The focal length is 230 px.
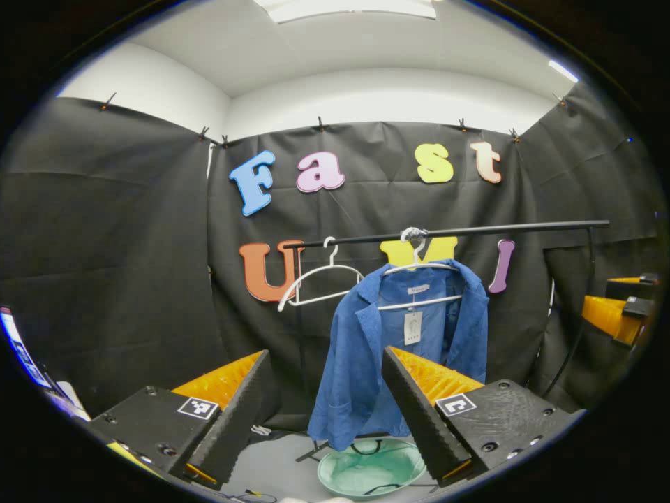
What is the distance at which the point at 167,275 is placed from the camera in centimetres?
67.8

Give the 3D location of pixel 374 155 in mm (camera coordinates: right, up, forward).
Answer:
(181, 494, 915)

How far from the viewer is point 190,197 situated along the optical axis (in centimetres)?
81.0

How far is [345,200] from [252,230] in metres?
0.43

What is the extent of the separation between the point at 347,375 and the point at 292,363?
0.61 m

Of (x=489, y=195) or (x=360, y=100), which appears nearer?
(x=489, y=195)

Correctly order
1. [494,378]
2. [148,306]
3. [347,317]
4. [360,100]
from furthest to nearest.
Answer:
[360,100], [494,378], [148,306], [347,317]

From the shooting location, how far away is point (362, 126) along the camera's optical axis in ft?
2.98

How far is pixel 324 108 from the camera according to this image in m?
1.24

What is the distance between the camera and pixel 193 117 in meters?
1.01

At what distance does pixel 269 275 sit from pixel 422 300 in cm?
66.0

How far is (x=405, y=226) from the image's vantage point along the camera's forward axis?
0.88 m

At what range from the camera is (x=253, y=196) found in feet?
3.04

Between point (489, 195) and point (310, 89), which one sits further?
point (310, 89)

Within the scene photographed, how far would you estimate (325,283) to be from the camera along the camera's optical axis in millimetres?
908

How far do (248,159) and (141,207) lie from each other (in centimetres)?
56.7

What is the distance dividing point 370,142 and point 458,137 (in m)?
0.46

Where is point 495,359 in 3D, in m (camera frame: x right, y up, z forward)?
(0.801, -0.590, 0.755)

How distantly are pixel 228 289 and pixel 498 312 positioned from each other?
1241mm

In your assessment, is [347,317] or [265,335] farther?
[265,335]

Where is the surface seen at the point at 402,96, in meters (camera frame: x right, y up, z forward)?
(0.477, 1.214, 1.133)

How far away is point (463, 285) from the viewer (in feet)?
1.39

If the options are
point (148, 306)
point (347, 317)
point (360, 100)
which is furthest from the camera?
point (360, 100)
